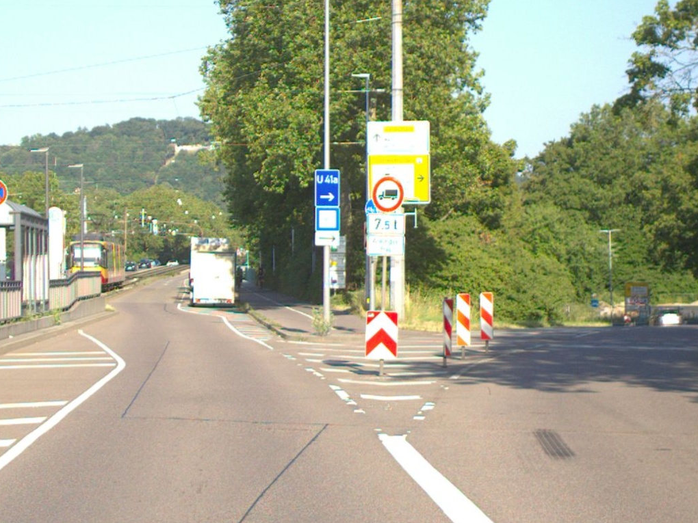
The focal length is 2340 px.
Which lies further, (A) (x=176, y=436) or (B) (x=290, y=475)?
(A) (x=176, y=436)

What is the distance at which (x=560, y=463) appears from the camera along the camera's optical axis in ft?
67.8

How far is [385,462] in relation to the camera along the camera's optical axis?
20287 millimetres

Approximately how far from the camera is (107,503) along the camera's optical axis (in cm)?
1604

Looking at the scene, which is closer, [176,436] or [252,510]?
[252,510]

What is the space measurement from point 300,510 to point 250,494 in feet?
3.84

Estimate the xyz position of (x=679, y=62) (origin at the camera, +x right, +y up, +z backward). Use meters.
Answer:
(10.07, 6.03, -72.06)

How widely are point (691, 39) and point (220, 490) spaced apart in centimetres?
5385

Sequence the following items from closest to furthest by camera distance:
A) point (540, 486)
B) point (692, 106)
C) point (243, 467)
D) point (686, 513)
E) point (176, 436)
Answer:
point (686, 513) → point (540, 486) → point (243, 467) → point (176, 436) → point (692, 106)

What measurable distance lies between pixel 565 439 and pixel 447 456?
280 centimetres

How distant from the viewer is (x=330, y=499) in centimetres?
1685

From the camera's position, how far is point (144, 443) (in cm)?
2212

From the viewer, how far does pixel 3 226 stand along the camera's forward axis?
50.8 metres

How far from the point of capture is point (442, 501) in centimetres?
1688

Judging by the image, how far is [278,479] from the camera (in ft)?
60.3

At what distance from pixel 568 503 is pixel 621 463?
380cm

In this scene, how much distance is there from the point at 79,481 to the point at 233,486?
125 centimetres

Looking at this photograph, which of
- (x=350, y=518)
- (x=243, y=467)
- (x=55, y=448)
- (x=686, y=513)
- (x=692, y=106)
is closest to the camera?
(x=350, y=518)

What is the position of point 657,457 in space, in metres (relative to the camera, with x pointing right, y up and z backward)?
(2.83, -1.79, -21.67)

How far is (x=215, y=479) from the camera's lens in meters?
18.3

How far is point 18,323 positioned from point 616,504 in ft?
113

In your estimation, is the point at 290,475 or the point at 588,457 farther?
the point at 588,457

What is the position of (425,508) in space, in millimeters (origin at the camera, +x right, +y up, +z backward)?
(530, -1702, -16248)
